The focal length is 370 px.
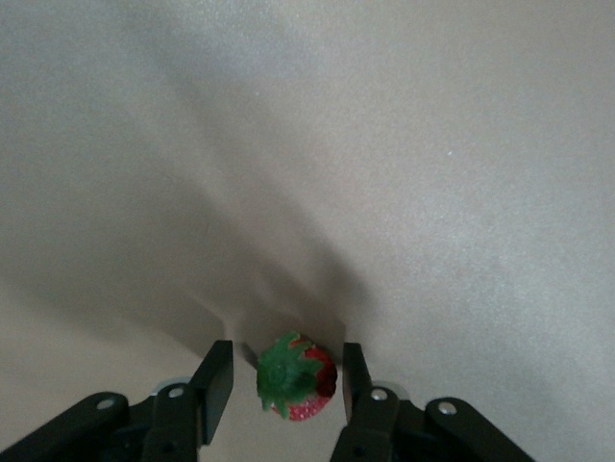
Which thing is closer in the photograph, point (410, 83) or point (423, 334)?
point (410, 83)

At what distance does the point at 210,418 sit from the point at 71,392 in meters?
0.082

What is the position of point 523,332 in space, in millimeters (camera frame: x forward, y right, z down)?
(157, 90, 41)

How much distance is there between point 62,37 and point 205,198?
76 mm

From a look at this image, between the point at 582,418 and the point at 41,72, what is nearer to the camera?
the point at 41,72

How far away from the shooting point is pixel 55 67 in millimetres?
137

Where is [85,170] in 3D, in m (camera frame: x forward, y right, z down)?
(0.145, -0.088, -0.025)

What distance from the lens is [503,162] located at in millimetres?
142

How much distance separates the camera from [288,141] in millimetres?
141

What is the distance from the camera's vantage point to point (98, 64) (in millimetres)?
136

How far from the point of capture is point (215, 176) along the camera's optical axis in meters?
0.144

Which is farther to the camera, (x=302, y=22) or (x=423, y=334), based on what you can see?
(x=423, y=334)

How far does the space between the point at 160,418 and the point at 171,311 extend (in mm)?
62

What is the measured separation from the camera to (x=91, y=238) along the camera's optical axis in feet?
0.493

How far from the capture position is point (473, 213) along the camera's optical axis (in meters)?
0.146

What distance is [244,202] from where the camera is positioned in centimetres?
14.6

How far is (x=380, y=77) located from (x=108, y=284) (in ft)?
0.447

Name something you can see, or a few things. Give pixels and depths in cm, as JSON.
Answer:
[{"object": "strawberry", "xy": [296, 377], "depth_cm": 14.3}]
